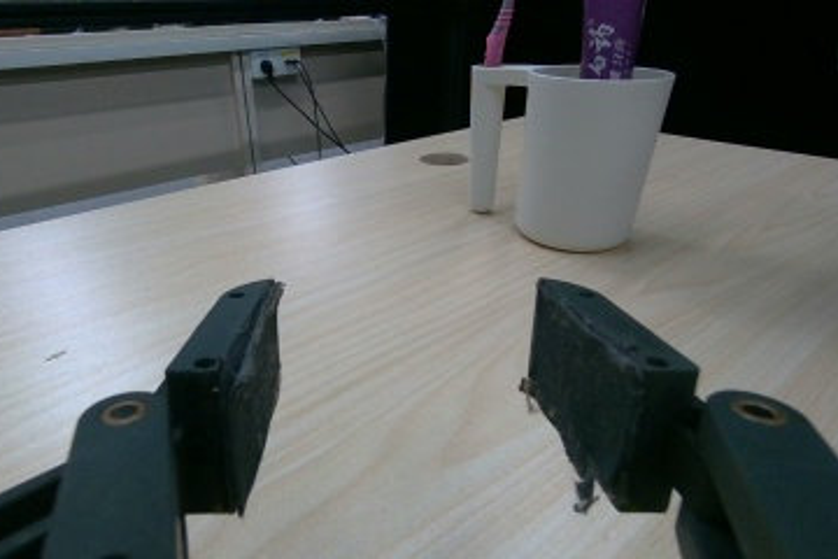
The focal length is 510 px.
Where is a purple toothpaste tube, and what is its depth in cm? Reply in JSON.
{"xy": [611, 22], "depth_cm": 26.2}
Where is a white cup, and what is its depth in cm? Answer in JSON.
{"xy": [592, 122], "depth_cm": 26.2}
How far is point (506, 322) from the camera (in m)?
0.242
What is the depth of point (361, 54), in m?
1.680
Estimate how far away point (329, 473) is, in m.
0.167
